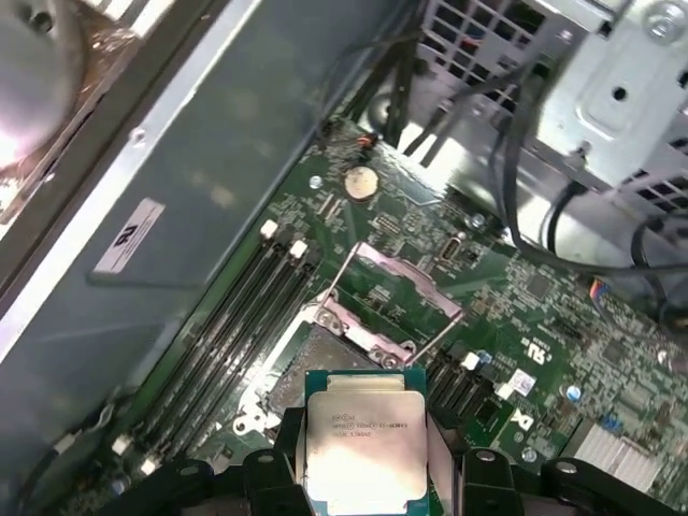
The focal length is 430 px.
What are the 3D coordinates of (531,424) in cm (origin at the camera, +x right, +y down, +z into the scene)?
(11.2, 9.5, 24.9)

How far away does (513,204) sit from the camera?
0.216 metres

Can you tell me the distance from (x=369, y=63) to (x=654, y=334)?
0.242 meters

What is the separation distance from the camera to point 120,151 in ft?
0.367

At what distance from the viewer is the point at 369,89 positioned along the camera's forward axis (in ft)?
0.919

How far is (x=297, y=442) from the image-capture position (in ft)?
0.415

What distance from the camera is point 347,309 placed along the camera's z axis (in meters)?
0.255

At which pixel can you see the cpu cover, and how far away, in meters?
(368,330), 0.247 meters

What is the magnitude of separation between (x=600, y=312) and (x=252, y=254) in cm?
20.9

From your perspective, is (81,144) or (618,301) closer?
(81,144)

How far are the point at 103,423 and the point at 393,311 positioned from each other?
0.175m

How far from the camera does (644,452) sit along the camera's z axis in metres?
0.241

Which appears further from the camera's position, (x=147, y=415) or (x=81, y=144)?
(x=147, y=415)

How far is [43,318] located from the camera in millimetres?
134

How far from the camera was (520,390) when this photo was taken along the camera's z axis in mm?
251

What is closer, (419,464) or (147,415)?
(419,464)

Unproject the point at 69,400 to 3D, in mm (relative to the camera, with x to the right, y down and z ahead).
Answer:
(-123, 62, 190)

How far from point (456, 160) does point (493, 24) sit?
0.272ft
